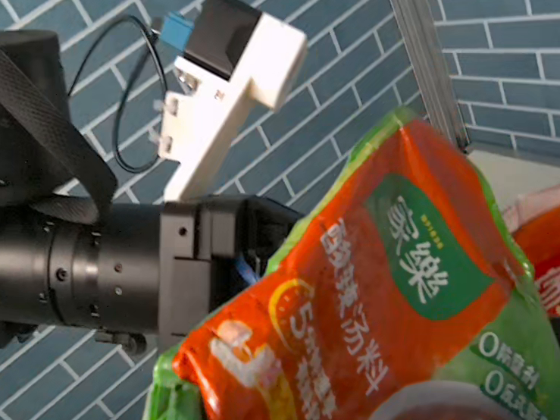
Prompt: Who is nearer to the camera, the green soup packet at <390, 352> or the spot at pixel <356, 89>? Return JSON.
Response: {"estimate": "green soup packet at <390, 352>"}

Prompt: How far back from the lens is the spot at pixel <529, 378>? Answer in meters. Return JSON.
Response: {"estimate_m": 0.143}

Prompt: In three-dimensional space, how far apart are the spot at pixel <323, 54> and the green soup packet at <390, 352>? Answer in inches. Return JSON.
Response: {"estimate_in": 24.8}

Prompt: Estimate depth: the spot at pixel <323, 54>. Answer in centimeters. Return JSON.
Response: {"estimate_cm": 70.7}

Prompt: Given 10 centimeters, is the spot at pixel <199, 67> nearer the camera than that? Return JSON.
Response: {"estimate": false}

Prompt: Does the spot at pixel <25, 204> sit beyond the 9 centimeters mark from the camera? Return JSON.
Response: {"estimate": true}

